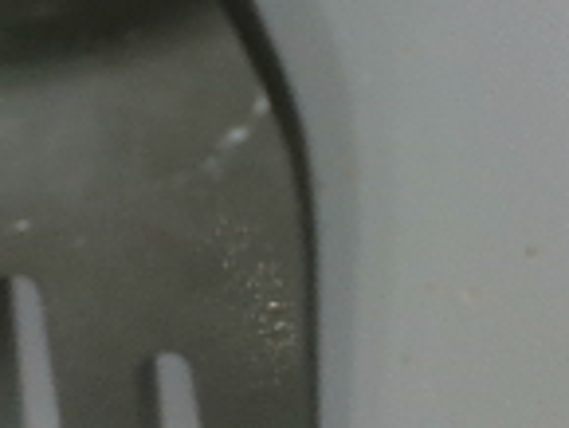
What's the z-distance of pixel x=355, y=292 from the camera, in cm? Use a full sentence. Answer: Pixel x=355, y=292 is at a depth of 9.7 cm.
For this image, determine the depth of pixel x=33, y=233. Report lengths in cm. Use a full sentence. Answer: Pixel x=33, y=233 has a depth from the camera of 8.2 cm.
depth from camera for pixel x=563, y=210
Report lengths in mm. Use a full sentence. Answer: Pixel x=563, y=210 is at a depth of 96 mm.
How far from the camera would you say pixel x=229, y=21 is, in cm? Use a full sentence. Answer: The z-distance from the camera to pixel x=229, y=21 is 8.0 cm.
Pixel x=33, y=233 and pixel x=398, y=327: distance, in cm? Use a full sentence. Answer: The distance from pixel x=33, y=233 to pixel x=398, y=327 is 3.2 cm.
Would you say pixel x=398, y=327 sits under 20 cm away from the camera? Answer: yes
